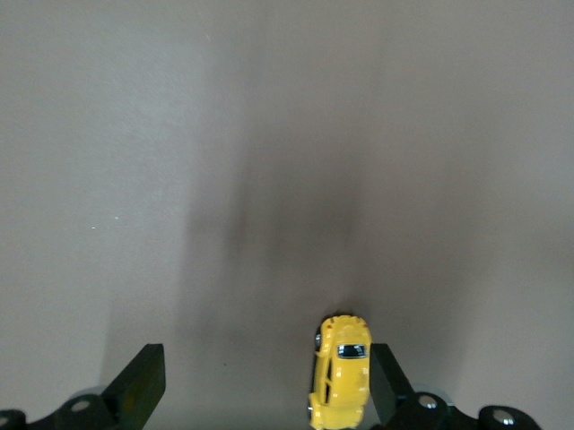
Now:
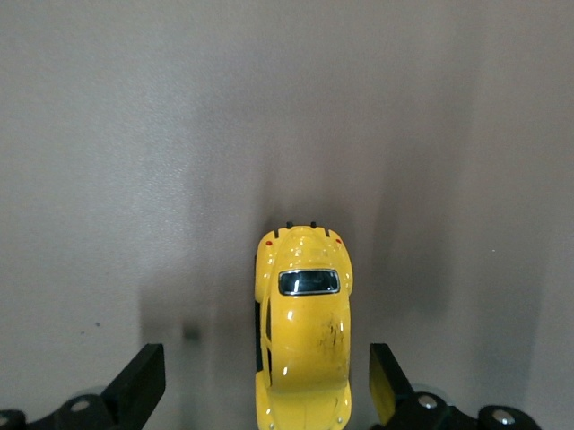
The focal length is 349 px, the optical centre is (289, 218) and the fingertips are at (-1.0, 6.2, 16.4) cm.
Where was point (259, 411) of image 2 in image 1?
[314, 415]
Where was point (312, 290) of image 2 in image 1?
[356, 355]
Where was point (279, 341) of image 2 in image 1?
[335, 382]
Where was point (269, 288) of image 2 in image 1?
[330, 352]
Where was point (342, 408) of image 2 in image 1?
[356, 414]
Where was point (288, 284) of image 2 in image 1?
[344, 351]
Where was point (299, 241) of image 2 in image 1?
[345, 327]
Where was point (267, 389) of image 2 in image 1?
[321, 404]
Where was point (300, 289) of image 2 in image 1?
[350, 354]
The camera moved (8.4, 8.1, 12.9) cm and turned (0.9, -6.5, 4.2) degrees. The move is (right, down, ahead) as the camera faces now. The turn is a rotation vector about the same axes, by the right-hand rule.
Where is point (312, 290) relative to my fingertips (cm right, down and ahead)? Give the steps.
Same point in image 1: (356, 355)
Lens distortion: small
Without the rotation = (356, 355) rotated by (-0.9, 6.5, -4.2) degrees = (409, 359)
Disparity in x = 409 − 312 = 97 px
Pixels from centre = 409 − 289 = 120 px
Depth = (focal length × move right − pixels from centre × move ahead) / disparity = (349 × 8.4 − 120 × 12.9) / 97 = (2931.6 − 1548) / 97 = 1383.6 / 97 = 14.3 cm
Right of the camera = (x − centre x) × depth / focal length = (312 − 289) × 14.3 / 349 = 0.9 cm
Down from the camera = (y − centre y) × depth / focal length = (290 − 218) × 14.3 / 349 = 3.0 cm
From the fingertips = (right, down, depth) − fingertips = (0.9, 3.0, 14.3) − (-1.0, 6.2, 16.4) = (1.9, -3.2, -2.1) cm
Would the fingertips close on that exact spot? no
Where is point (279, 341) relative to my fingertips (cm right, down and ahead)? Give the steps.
Same point in image 1: (335, 382)
Lens distortion: small
Without the rotation = (335, 382) rotated by (-0.9, 6.5, -4.2) degrees = (389, 387)
Disparity in x = 389 − 279 = 110 px
Pixels from centre = 389 − 289 = 100 px
Depth = (focal length × move right − pixels from centre × move ahead) / disparity = (349 × 8.4 − 100 × 12.9) / 110 = (2931.6 − 1290) / 110 = 1641.6 / 110 = 14.9 cm
Right of the camera = (x − centre x) × depth / focal length = (279 − 289) × 14.9 / 349 = -0.4 cm
Down from the camera = (y − centre y) × depth / focal length = (341 − 218) × 14.9 / 349 = 5.3 cm
From the fingertips = (right, down, depth) − fingertips = (-0.4, 5.3, 14.9) − (-1.0, 6.2, 16.4) = (0.6, -0.9, -1.5) cm
Would the fingertips close on that exact spot? maybe
